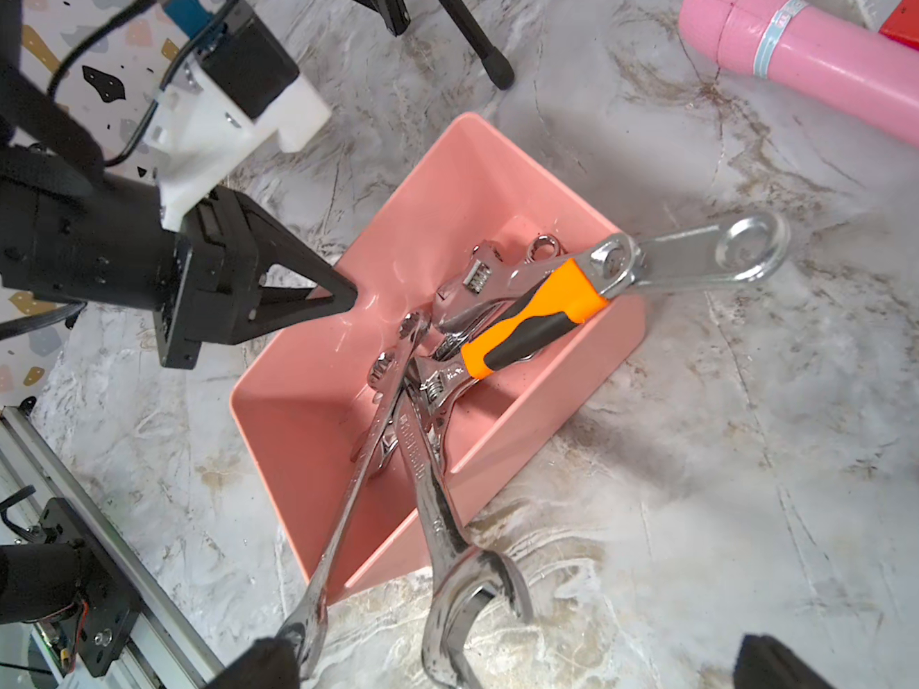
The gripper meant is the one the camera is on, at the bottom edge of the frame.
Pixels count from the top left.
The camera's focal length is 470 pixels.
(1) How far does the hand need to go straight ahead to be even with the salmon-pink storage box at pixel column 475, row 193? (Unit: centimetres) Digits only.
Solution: 27.7
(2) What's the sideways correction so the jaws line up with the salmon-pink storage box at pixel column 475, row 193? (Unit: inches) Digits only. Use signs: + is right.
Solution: -1.3
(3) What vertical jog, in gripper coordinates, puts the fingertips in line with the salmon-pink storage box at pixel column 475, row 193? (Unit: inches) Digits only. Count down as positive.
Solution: -2.4
